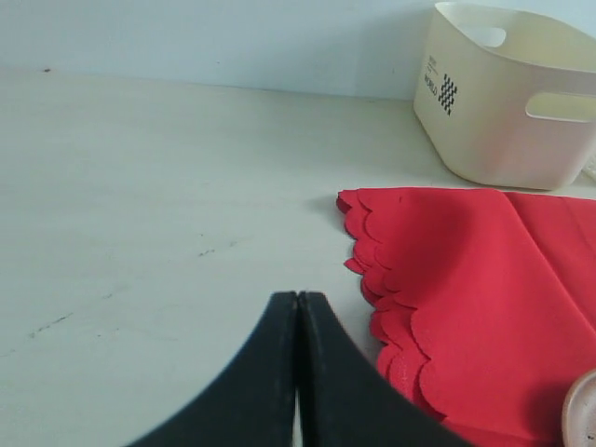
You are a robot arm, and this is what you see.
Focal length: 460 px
- Work out how far the point at [269, 282] is from the camera's viewpoint. Give it in inches. Round it. Tell me briefly.
- Roughly 14 in.
- distance camera the point at [518, 134]
Give it in inches. Round it. Answer in a sentence.
- I'd estimate 18 in.
- Could you estimate how far the point at [165, 295] is from the camera, in inches? Round it. Tell me briefly.
- 13 in, roughly.
- What depth would a depth sensor at the camera report for the point at [232, 257], in inches? Round it. Tell me briefly.
- Maybe 15 in.
